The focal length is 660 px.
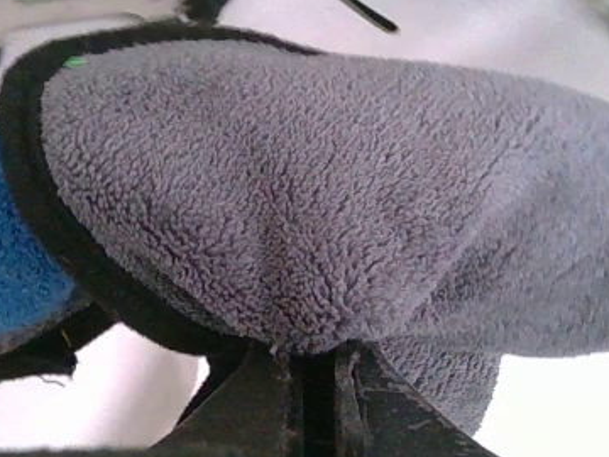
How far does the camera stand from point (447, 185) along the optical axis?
0.382ft

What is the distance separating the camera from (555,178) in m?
0.128

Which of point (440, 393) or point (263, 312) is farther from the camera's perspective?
point (440, 393)

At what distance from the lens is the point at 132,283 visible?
0.349ft

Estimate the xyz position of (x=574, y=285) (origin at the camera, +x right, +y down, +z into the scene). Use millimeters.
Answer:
(52, 11, 129)

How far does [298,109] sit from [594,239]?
6.4 centimetres

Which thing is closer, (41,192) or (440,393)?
(41,192)

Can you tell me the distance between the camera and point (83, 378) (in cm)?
37.4

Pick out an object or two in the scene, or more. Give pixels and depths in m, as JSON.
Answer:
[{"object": "grey fleece cloth", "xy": [415, 197], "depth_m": 0.113}]

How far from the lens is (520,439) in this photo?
386 mm

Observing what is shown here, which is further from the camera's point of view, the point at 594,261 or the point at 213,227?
the point at 594,261

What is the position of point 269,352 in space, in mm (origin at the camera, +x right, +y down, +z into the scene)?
(-6, 20, 106)

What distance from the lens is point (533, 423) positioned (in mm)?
391

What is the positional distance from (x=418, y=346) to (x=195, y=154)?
5.4 cm

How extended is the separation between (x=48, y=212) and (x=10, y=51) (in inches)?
16.36

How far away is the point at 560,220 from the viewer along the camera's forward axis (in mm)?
127

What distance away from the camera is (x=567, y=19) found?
528 millimetres

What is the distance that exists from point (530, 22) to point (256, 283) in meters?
0.487
